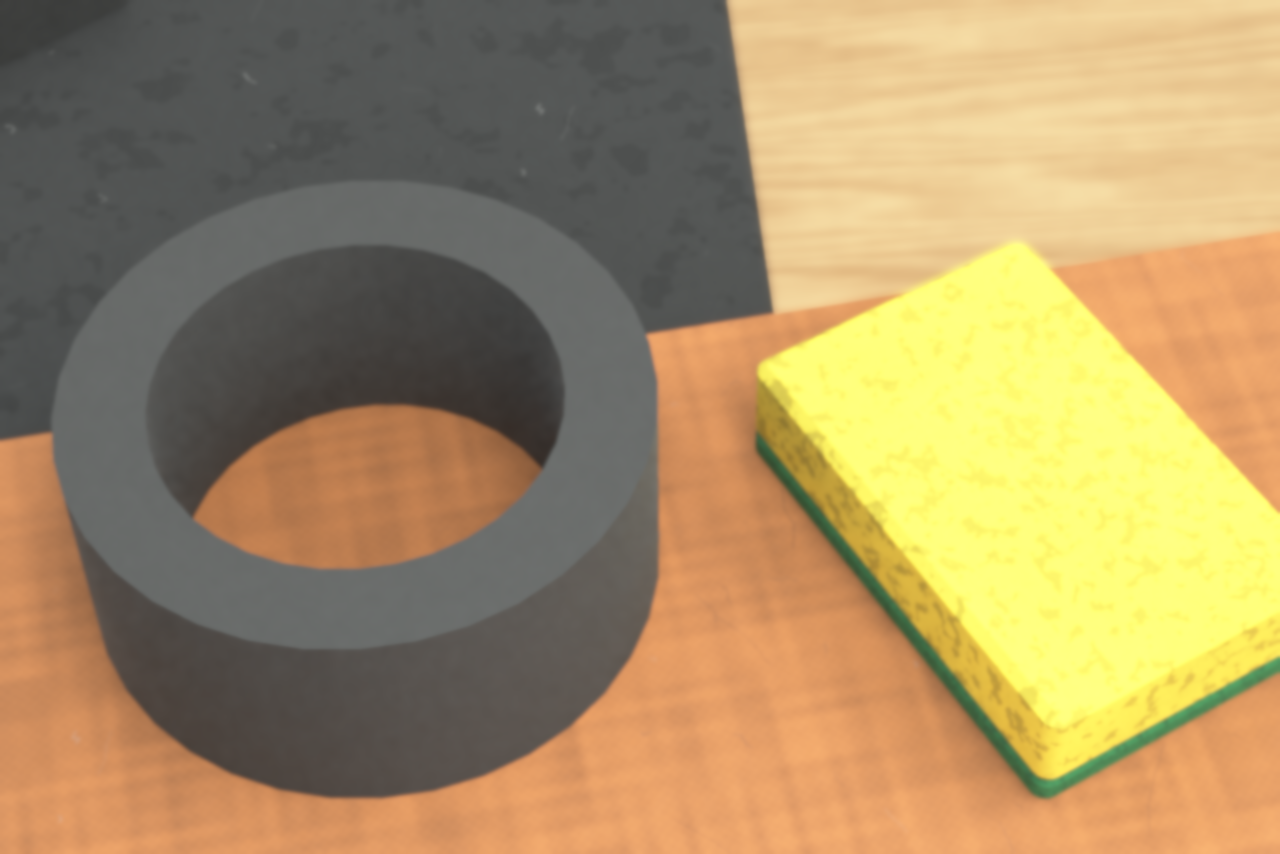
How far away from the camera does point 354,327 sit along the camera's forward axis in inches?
22.02

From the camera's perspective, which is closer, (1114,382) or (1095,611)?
(1095,611)

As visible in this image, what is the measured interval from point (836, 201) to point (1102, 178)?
0.180 meters

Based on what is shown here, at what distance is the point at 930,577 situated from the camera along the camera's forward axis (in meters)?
0.519

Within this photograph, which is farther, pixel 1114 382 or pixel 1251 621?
pixel 1114 382

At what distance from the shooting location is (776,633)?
0.542m

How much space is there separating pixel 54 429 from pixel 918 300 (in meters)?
0.168

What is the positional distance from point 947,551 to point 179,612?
13.9 centimetres

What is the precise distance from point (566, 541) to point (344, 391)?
9.4 centimetres

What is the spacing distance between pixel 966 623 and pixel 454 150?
179mm

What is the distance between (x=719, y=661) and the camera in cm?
53.9

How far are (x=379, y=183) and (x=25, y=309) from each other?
0.095 meters

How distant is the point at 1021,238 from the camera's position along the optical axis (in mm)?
1878

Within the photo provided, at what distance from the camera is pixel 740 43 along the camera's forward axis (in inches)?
78.60

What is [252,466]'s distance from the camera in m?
0.569

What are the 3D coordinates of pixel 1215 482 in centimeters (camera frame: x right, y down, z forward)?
(10.7, 1.0, 53.0)

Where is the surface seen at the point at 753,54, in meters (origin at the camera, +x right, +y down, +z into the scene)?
(0.079, -0.259, 1.989)

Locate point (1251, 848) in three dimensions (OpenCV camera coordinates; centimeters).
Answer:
(11.0, 7.6, 51.2)

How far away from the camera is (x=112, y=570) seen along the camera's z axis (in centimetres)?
49.4

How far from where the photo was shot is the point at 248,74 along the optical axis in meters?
0.643
